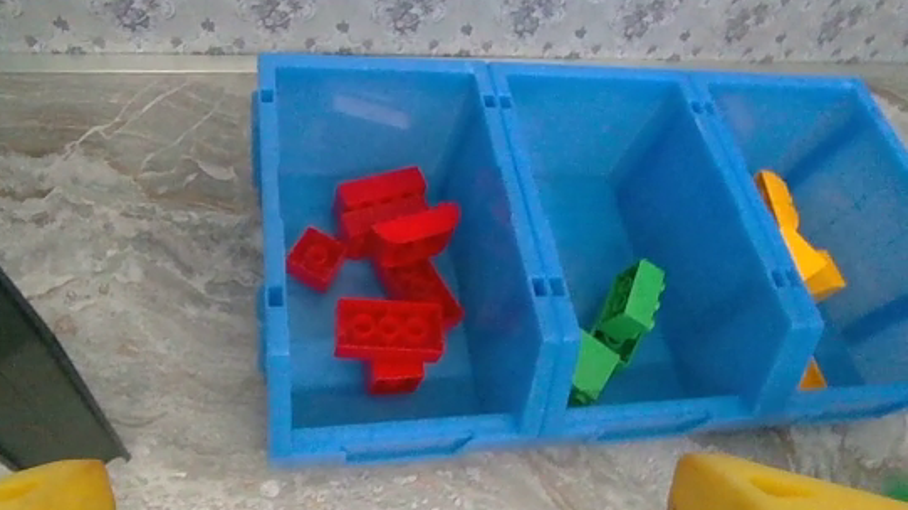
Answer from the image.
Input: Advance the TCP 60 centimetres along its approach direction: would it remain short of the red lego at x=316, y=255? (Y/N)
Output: N
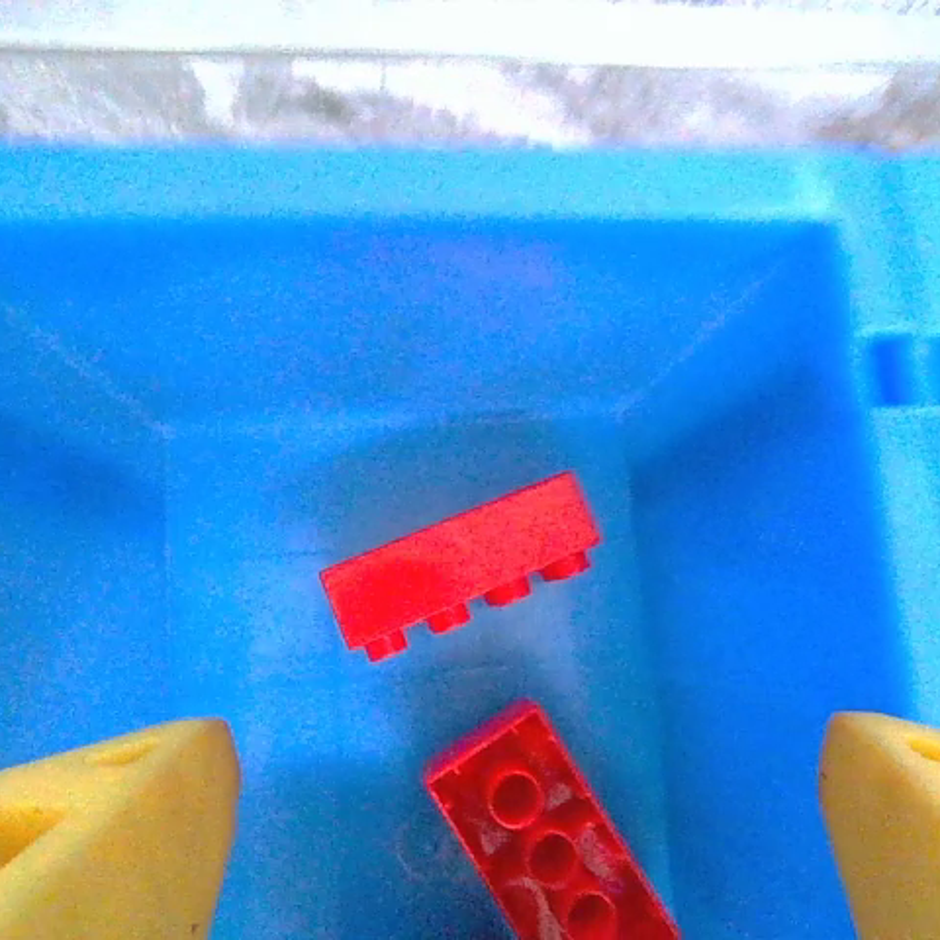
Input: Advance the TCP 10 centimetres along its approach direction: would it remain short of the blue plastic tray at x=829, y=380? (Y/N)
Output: N
